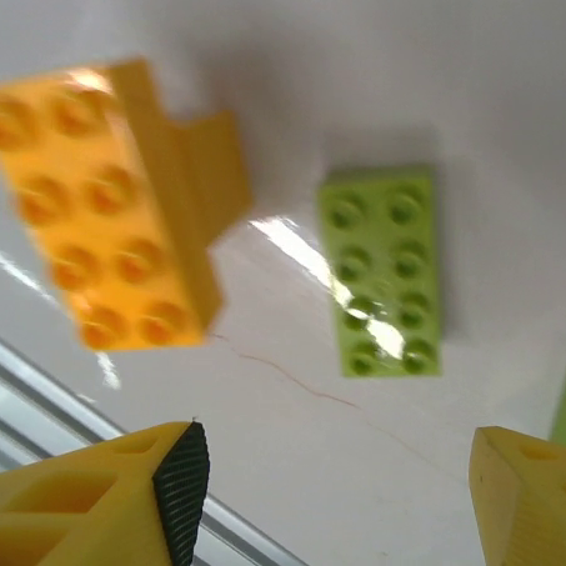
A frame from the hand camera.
Should the gripper translate right or left in the image frame to decrease separation from the long orange studded brick at pixel 109,209? Left.
which direction does the long lime green studded brick at pixel 381,274 need to be dragged to reach the long orange studded brick at pixel 109,209, right or left? Left.
